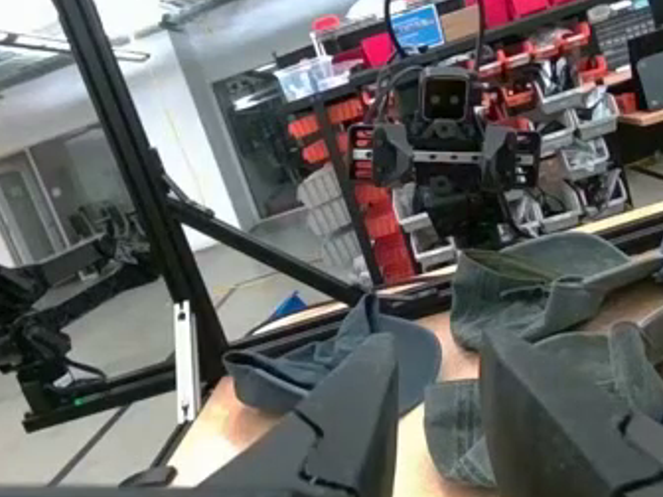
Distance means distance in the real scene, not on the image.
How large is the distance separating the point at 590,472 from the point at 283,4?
6.103 meters

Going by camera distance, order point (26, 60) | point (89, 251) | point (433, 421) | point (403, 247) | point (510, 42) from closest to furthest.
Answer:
point (433, 421) → point (89, 251) → point (510, 42) → point (403, 247) → point (26, 60)

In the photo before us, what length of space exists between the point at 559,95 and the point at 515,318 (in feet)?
5.887

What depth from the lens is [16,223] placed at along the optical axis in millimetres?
5746

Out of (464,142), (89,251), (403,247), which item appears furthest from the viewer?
(403,247)

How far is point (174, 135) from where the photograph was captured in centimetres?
577.1

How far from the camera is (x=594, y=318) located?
1.955ft

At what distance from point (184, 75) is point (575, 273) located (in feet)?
18.211

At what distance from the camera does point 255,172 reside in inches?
230.43

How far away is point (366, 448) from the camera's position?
64mm

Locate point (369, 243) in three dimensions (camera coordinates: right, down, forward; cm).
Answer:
(18.6, -2.3, 295.9)

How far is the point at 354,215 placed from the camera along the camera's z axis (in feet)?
9.565

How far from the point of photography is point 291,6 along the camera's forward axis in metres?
5.729

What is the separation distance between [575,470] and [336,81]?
2939 mm

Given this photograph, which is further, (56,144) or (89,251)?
(56,144)

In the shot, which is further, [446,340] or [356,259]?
[356,259]

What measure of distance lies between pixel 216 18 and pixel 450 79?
18.366 feet

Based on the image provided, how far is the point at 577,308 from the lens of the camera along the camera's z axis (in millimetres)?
567

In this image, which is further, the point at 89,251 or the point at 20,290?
the point at 89,251

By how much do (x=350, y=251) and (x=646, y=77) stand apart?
1.482 metres

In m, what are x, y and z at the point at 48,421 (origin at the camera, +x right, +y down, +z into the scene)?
(-0.380, 0.233, 0.874)

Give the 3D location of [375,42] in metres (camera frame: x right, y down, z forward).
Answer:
(0.174, -0.789, 2.405)

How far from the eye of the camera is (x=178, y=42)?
18.849ft
